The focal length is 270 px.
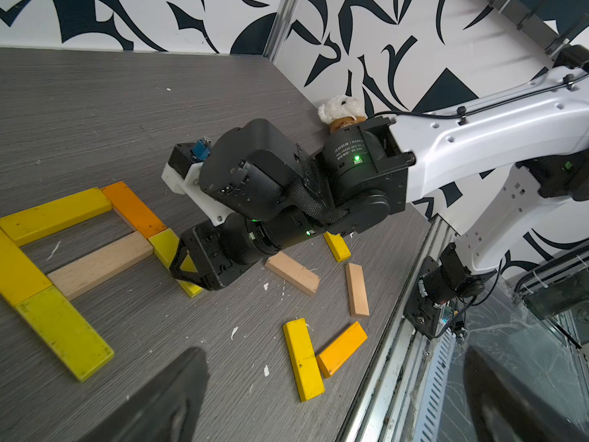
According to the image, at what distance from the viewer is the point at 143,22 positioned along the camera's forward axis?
59.8cm

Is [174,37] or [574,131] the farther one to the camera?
[174,37]

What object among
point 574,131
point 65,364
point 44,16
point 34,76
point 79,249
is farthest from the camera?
point 44,16

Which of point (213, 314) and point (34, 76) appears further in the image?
point (34, 76)

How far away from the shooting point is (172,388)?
8.3cm

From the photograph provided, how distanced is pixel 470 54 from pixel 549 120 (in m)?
0.542

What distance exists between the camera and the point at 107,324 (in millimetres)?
311

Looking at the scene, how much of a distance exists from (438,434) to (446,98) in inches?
27.48

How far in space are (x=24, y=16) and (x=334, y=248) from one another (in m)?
0.609

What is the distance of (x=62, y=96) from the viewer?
17.67 inches

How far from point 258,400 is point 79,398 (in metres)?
0.166

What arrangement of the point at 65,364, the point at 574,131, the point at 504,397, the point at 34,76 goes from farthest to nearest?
1. the point at 34,76
2. the point at 65,364
3. the point at 574,131
4. the point at 504,397

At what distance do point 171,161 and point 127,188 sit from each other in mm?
126

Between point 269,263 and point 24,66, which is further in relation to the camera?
point 24,66

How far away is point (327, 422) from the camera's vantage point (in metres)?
0.339

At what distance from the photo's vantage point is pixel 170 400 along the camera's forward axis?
0.083 m

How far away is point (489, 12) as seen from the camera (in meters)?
0.547

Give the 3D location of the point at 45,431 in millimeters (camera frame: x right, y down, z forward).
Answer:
(-202, 162, 254)

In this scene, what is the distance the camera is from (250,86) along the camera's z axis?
28.29 inches

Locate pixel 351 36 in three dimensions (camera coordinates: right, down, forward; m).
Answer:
(0.173, -0.514, 0.762)

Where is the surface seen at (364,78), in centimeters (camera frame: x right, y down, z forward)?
(21.6, -40.9, 78.0)

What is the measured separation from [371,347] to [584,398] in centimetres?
65.0

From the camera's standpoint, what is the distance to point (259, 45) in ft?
2.874
